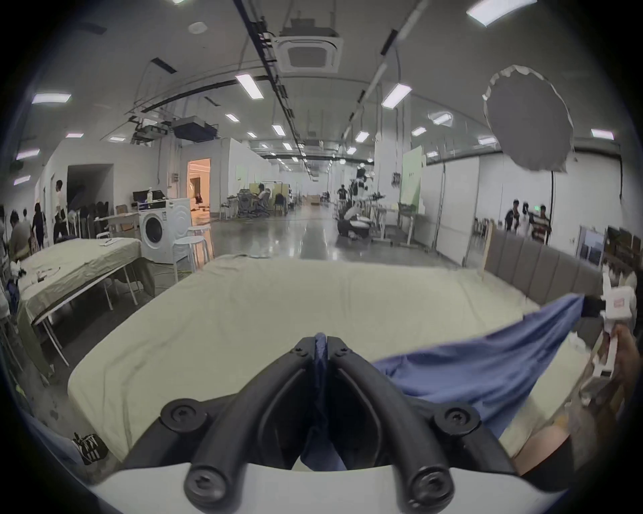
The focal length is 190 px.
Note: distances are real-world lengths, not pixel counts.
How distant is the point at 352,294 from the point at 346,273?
230 millimetres

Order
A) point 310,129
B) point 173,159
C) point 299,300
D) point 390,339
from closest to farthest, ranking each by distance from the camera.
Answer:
point 390,339 < point 299,300 < point 173,159 < point 310,129

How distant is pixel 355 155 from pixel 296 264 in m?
8.398

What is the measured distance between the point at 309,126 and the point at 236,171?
402.2 centimetres

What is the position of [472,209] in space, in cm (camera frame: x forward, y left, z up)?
(231.3, -235.1, 75.0)

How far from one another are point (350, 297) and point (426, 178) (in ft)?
13.696

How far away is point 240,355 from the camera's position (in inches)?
16.41

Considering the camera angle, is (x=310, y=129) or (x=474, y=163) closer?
(x=474, y=163)

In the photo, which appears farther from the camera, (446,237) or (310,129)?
(310,129)

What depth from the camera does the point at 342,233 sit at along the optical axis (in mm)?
4302

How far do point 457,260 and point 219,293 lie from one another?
11.119 feet

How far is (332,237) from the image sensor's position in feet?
13.853

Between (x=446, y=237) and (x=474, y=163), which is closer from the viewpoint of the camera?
(x=474, y=163)

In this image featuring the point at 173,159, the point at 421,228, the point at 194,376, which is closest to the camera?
the point at 194,376

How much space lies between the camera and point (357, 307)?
693 mm

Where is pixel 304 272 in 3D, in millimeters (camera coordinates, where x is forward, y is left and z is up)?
(981, 86, -76)

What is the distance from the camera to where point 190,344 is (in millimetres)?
410

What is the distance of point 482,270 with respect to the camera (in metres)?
1.161

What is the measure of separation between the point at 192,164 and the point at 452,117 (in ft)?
36.845

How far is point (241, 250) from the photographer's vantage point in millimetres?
2996

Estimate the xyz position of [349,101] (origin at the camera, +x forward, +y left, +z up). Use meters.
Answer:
(5.906, -1.128, 6.258)

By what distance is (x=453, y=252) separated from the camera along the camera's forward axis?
285.6cm

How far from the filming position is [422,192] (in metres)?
3.891
